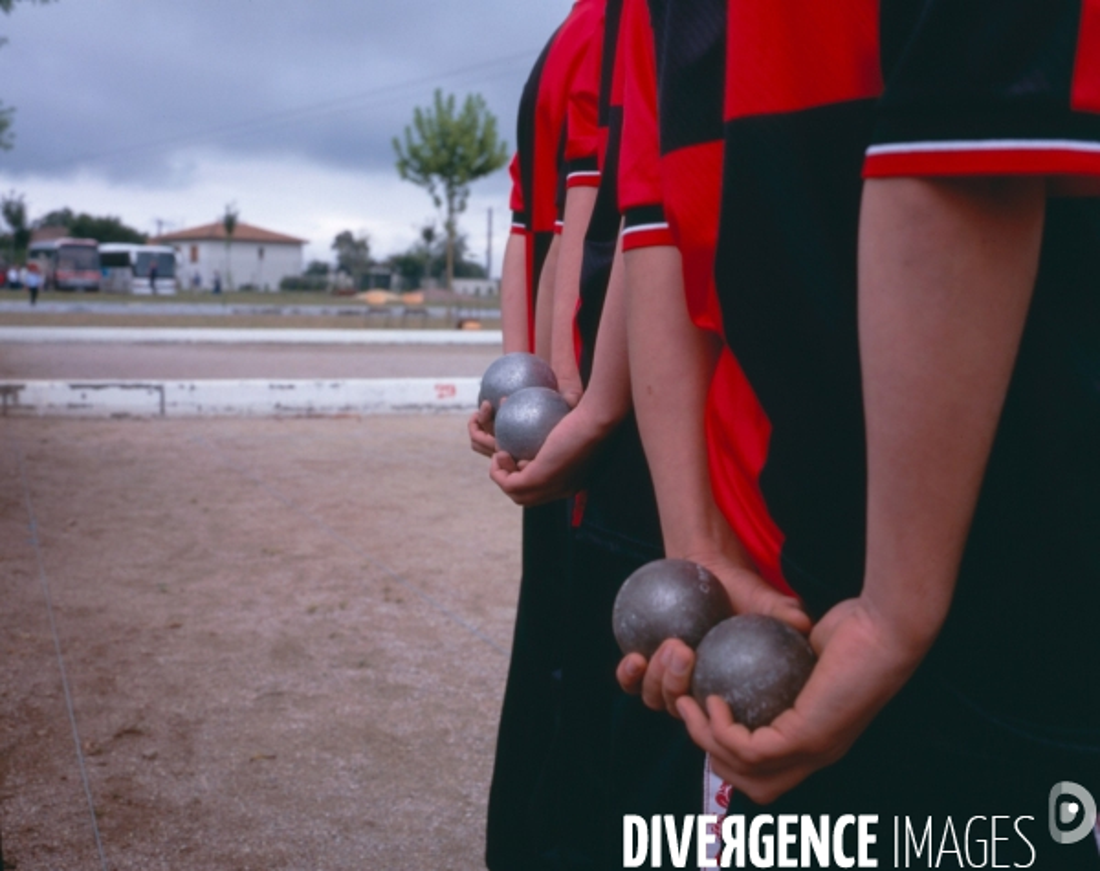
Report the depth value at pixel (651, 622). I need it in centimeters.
111.5 cm

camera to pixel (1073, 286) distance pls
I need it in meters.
0.974 m

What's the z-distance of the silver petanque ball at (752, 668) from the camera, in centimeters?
101.8 cm

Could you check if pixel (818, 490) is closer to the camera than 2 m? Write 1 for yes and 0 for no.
1

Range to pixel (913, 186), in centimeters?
93.1 cm

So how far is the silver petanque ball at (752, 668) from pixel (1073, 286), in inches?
11.5 in

